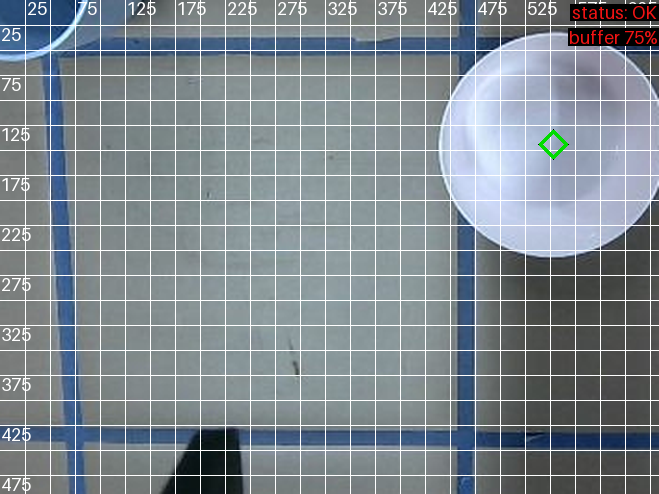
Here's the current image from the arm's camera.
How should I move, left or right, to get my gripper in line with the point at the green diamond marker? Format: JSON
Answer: {"result": "right"}
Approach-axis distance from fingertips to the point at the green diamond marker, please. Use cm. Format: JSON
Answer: {"result_cm": 33.4}
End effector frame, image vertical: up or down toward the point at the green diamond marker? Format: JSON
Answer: {"result": "up"}
